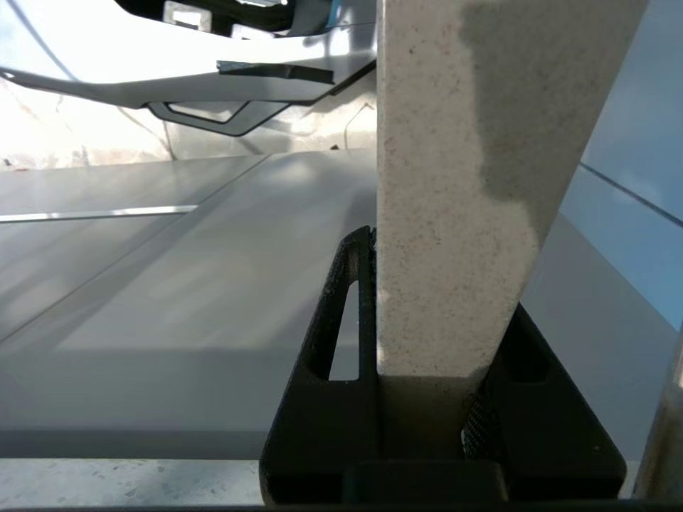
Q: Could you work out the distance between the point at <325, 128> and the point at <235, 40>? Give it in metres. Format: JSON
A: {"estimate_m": 0.264}
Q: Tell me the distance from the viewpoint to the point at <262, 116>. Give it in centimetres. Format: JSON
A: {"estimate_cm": 72.5}
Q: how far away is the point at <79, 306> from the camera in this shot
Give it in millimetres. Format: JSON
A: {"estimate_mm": 325}
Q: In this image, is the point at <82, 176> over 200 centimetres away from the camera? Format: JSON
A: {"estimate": false}
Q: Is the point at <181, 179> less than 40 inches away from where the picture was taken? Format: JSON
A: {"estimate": true}
